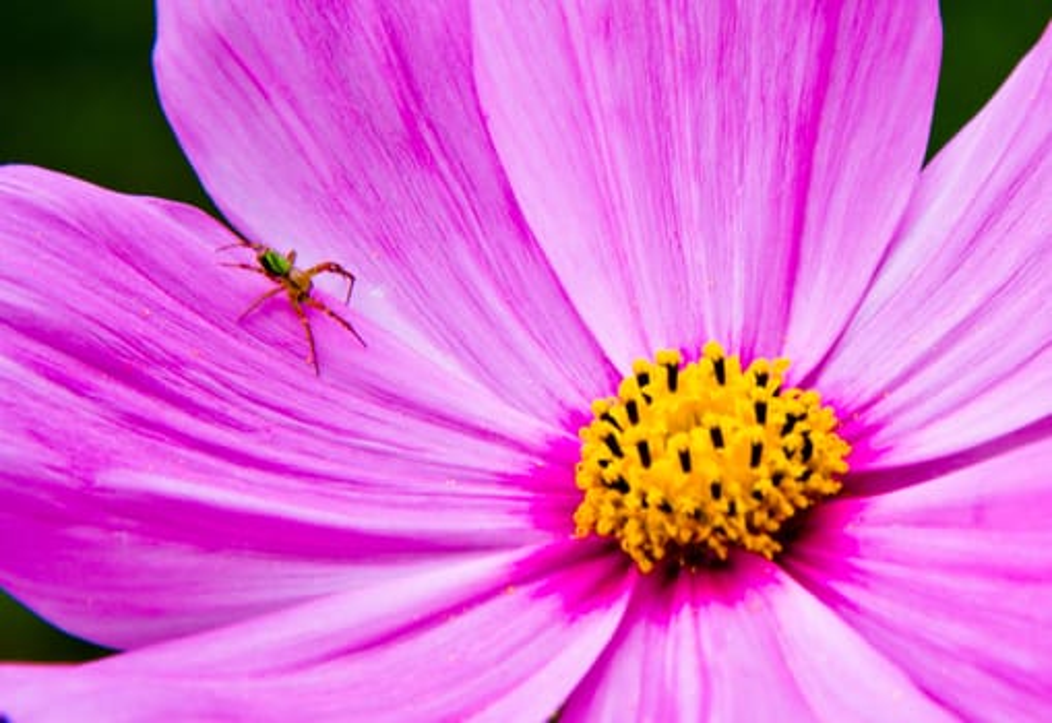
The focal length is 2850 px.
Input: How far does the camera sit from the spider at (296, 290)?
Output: Approximately 0.154 meters.
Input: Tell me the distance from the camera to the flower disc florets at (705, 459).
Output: Approximately 0.153 meters.
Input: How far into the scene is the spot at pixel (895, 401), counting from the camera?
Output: Approximately 0.155 meters.
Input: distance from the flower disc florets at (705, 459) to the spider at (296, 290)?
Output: Approximately 0.024 meters.
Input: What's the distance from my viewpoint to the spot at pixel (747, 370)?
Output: Approximately 0.159 meters.
